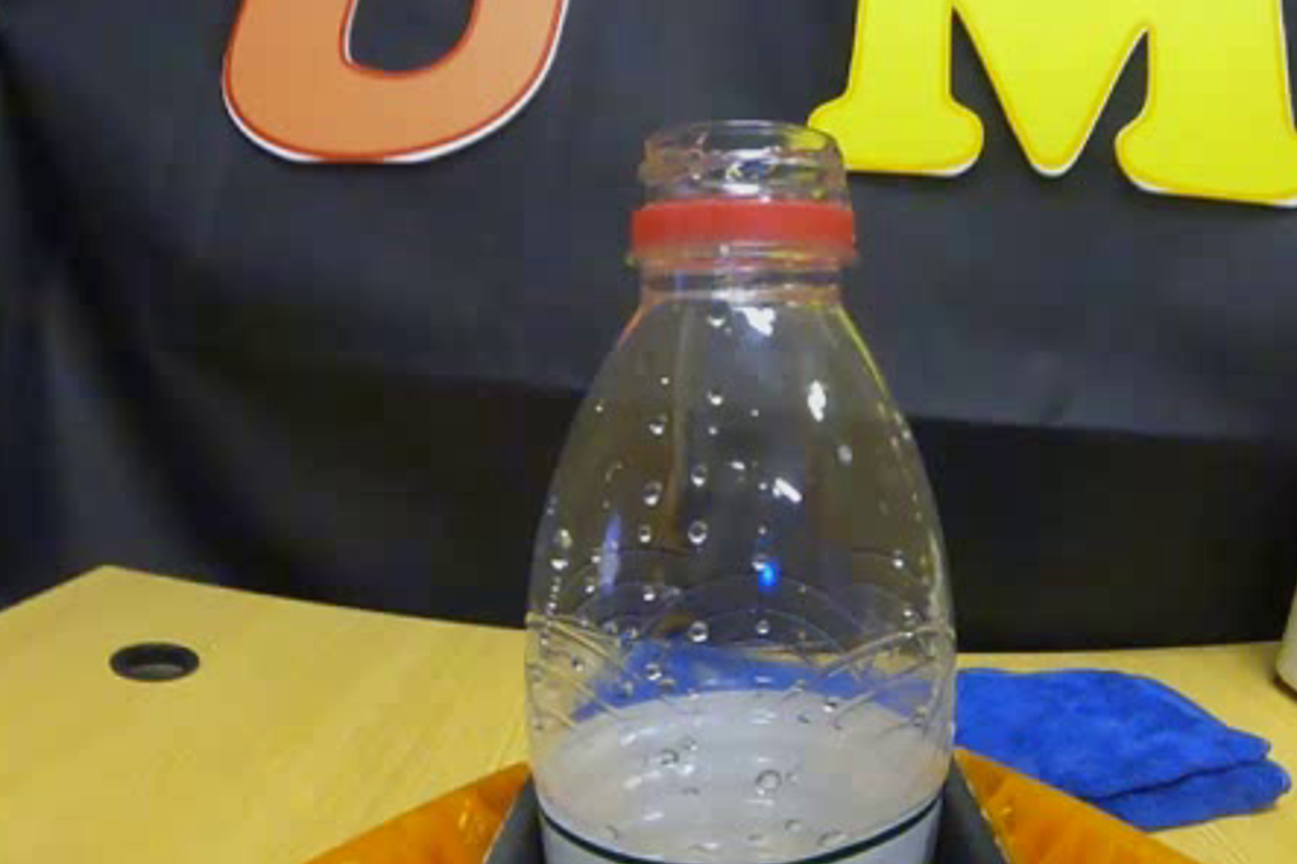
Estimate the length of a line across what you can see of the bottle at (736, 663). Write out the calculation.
True span ~ 5.1 cm
Opposite edges: (528, 663), (952, 663)
Span in the image = 952 - 528 = 424 px
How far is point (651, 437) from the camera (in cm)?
10.4
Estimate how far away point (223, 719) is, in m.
0.37
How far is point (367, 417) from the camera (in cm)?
53.5
